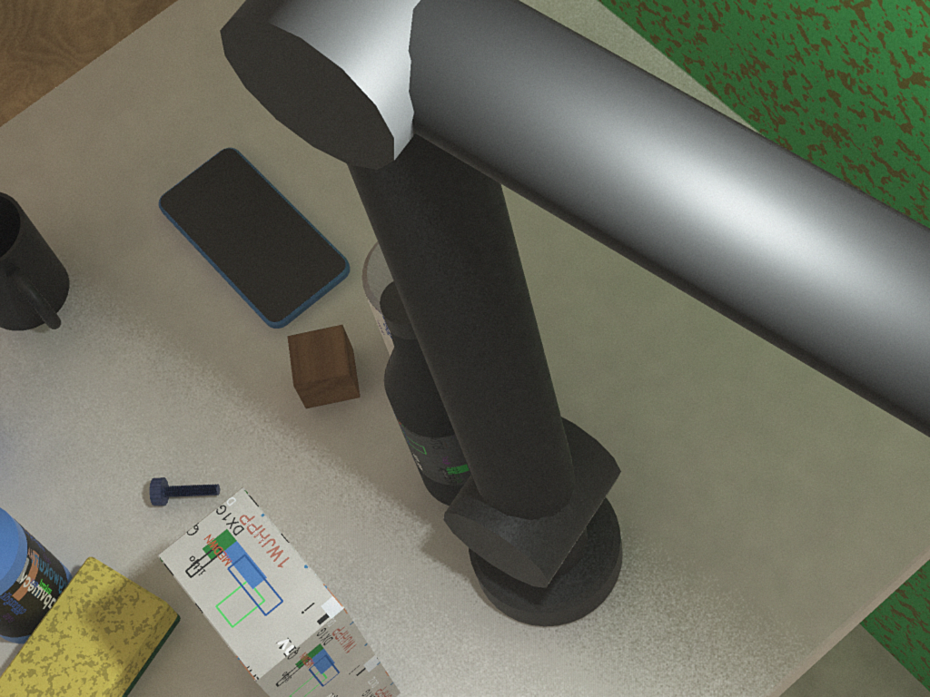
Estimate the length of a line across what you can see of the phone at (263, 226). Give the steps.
Real span: about 7.5 cm
Opposite edges: (217, 270), (290, 202)
Span in the image = sqrt((290 - 217)^2 + (270 - 202)^2) = 100 px
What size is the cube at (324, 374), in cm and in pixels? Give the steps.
Real span: about 5.2 cm
Opposite edges: (315, 330), (331, 403)
Span in the image = sqrt((331 - 315)^2 + (403 - 330)^2) = 75 px
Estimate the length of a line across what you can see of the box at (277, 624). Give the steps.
Real span: about 5.9 cm
Opposite edges: (237, 657), (326, 586)
Span in the image = sqrt((326 - 237)^2 + (657 - 586)^2) = 114 px
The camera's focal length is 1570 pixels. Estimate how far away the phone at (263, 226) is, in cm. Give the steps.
Distance = focal length * real span / span in the image = 1570 * 7.5 / 100 = 117.8 cm
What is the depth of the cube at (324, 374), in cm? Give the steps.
Distance = focal length * real span / span in the image = 1570 * 5.2 / 75 = 108.9 cm
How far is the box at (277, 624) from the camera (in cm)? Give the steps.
Distance = focal length * real span / span in the image = 1570 * 5.9 / 114 = 81.3 cm
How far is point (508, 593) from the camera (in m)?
0.97
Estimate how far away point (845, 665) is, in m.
1.88
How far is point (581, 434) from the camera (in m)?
0.90
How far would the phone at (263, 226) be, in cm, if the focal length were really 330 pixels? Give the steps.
Distance = focal length * real span / span in the image = 330 * 7.5 / 100 = 24.8 cm
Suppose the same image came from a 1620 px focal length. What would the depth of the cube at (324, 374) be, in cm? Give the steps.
Distance = focal length * real span / span in the image = 1620 * 5.2 / 75 = 112.3 cm
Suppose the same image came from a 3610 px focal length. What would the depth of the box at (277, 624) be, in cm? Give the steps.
Distance = focal length * real span / span in the image = 3610 * 5.9 / 114 = 186.8 cm
